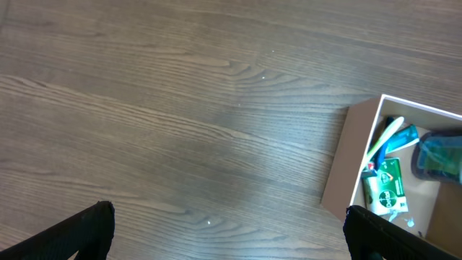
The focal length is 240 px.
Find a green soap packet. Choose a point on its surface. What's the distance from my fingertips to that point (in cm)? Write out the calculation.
Where the fingertips would meet: pixel (230, 214), depth ≈ 9.5 cm
Green soap packet: pixel (384, 191), depth ≈ 38.1 cm
Forward = object depth - fingertip depth = 38.1 - 9.5 = 28.6 cm
Right of the fingertips ≈ 25.0 cm
Down from the fingertips ≈ 6.4 cm
Straight-line distance = sqrt(forward^2 + right^2 + down^2) = sqrt(28.6^2 + 25.0^2 + 6.4^2) = 38.5 cm
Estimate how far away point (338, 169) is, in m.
0.384
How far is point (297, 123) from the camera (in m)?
0.428
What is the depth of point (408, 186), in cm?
40.8
